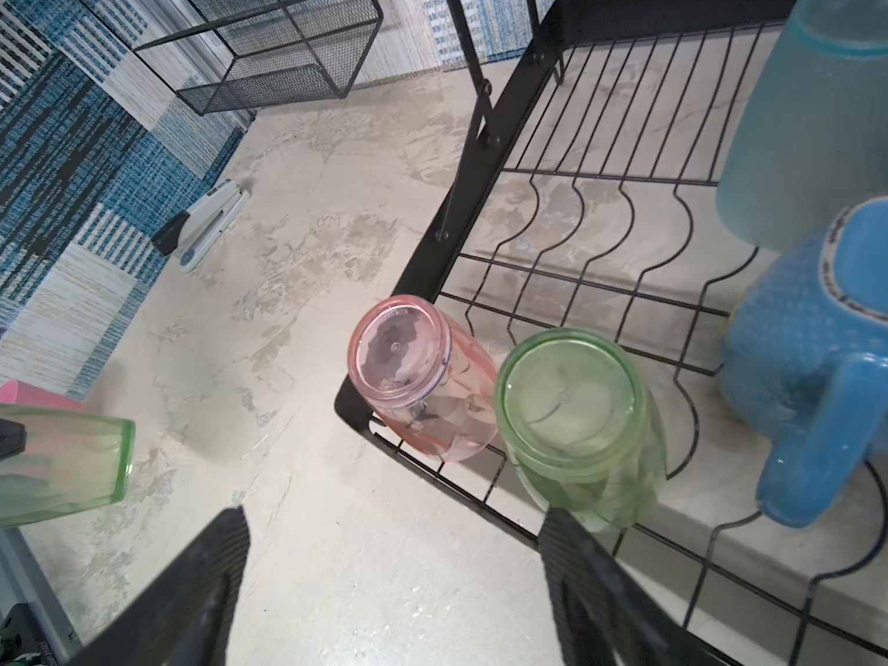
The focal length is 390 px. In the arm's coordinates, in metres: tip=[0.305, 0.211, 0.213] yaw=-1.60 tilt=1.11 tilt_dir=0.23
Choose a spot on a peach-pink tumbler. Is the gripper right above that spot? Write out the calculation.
Peach-pink tumbler: at (421, 378)
Going straight down, the gripper lands at: (543, 570)
Gap right in the picture ≈ -0.028 m
Gap up in the picture ≈ 0.077 m
Picture right, in the arm's axes = (cos(yaw), sin(yaw)) = (cos(-1.60), sin(-1.60)) = (-0.029, -1.000)
Picture up, in the arm's axes = (-sin(yaw), cos(yaw)) = (1.000, -0.029)
Move = gap right × picture right + gap up × picture up = -0.028 × (-0.029, -1.000) + 0.077 × (1.000, -0.029) = (0.078, 0.026) m
Goal = tip + move = (0.305, 0.211) + (0.078, 0.026) = (0.383, 0.237) m
Distance to move = √(0.078² + 0.026²) = 0.082 m
Lined up (within 0.02 m)? 0.082 ≥ 0.02, so no
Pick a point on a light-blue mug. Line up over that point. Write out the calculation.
Light-blue mug: at (835, 353)
Going straight down, the gripper lands at: (543, 570)
Gap right in the picture ≈ 0.130 m
Gap up in the picture ≈ 0.057 m
Picture right, in the arm's axes = (cos(yaw), sin(yaw)) = (cos(-1.60), sin(-1.60)) = (-0.029, -1.000)
Picture up, in the arm's axes = (-sin(yaw), cos(yaw)) = (1.000, -0.029)
Move = gap right × picture right + gap up × picture up = 0.130 × (-0.029, -1.000) + 0.057 × (1.000, -0.029) = (0.053, -0.132) m
Goal = tip + move = (0.305, 0.211) + (0.053, -0.132) = (0.358, 0.079) m
Distance to move = √(0.053² + (-0.132)²) = 0.142 m
Lined up already (within 0.02 m)? 0.142 ≥ 0.02, so no
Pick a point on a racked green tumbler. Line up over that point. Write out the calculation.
Racked green tumbler: at (580, 414)
Going straight down, the gripper lands at: (543, 570)
Gap right in the picture ≈ 0.045 m
Gap up in the picture ≈ 0.050 m
Picture right, in the arm's axes = (cos(yaw), sin(yaw)) = (cos(-1.60), sin(-1.60)) = (-0.029, -1.000)
Picture up, in the arm's axes = (-sin(yaw), cos(yaw)) = (1.000, -0.029)
Move = gap right × picture right + gap up × picture up = 0.045 × (-0.029, -1.000) + 0.050 × (1.000, -0.029) = (0.049, -0.046) m
Goal = tip + move = (0.305, 0.211) + (0.049, -0.046) = (0.354, 0.165) m
Distance to move = √(0.049² + (-0.046)²) = 0.067 m
Lined up already (within 0.02 m)? 0.067 ≥ 0.02, so no
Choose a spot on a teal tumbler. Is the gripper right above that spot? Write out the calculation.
Teal tumbler: at (835, 104)
Going straight down, the gripper lands at: (543, 570)
Gap right in the picture ≈ 0.174 m
Gap up in the picture ≈ 0.157 m
Picture right, in the arm's axes = (cos(yaw), sin(yaw)) = (cos(-1.60), sin(-1.60)) = (-0.029, -1.000)
Picture up, in the arm's axes = (-sin(yaw), cos(yaw)) = (1.000, -0.029)
Move = gap right × picture right + gap up × picture up = 0.174 × (-0.029, -1.000) + 0.157 × (1.000, -0.029) = (0.152, -0.179) m
Goal = tip + move = (0.305, 0.211) + (0.152, -0.179) = (0.457, 0.032) m
Distance to move = √(0.152² + (-0.179)²) = 0.235 m
Lined up (within 0.02 m)? 0.235 ≥ 0.02, so no
